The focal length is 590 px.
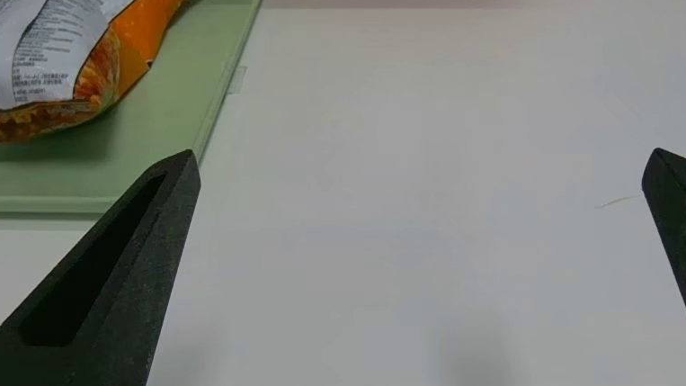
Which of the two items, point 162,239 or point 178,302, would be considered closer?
point 162,239

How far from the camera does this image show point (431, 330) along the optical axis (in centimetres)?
21.7

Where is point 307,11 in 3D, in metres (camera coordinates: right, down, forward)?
(-0.025, -0.131, 0.421)

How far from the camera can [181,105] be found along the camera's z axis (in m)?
0.33

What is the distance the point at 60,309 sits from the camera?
8.2 centimetres

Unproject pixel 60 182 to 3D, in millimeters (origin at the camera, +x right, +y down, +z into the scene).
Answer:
(-136, -5, 286)

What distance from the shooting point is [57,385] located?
0.07m

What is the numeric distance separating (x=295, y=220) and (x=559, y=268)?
0.378 feet

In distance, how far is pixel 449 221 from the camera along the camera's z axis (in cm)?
25.8

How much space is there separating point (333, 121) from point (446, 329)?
142 millimetres

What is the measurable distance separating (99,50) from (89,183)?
0.07 meters

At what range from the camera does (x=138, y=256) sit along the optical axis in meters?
0.09

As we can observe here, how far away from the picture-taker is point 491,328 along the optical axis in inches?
8.51

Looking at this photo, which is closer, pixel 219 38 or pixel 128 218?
pixel 128 218

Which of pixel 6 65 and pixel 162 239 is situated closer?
pixel 162 239

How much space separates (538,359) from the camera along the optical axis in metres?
0.21

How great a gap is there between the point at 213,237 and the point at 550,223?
5.85 inches

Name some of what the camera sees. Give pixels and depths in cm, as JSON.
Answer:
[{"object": "orange snack bag", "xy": [32, 46], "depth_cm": 27.1}]
